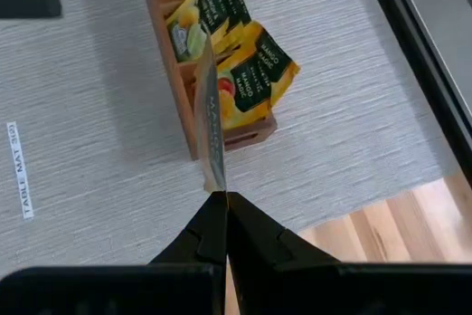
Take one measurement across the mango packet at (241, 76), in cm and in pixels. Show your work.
Physical size ≈ 6.0 cm
Edges: (222, 62), (276, 102)
Apparent size = √((276 − 222)² + (102 − 62)²) = 67 px
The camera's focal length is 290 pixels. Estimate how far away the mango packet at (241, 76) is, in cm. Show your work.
Depth = focal length × physical size / apparent size = 290 × 6.0 / 67 = 26.0 cm
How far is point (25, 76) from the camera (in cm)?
30.9
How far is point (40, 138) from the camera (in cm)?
29.6
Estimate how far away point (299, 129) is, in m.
0.31
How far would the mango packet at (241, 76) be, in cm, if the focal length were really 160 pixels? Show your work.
Depth = focal length × physical size / apparent size = 160 × 6.0 / 67 = 14.3 cm
